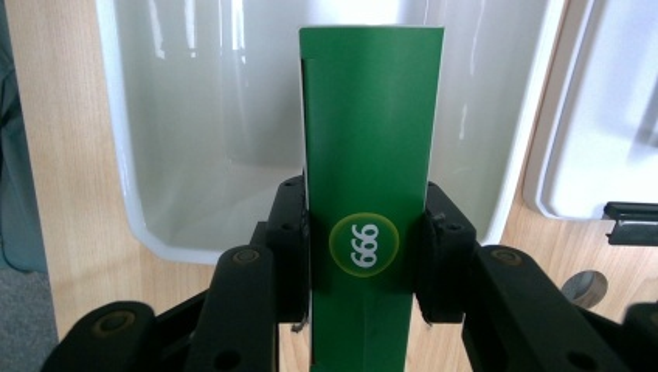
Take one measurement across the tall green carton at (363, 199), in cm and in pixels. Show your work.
Physical span ≈ 2.9 cm
Opposite edges: (309, 199), (424, 199)
Apparent span = 424 − 309 = 115 px
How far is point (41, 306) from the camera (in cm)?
109.0
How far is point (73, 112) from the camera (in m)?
0.257
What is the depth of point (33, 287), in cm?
106.6
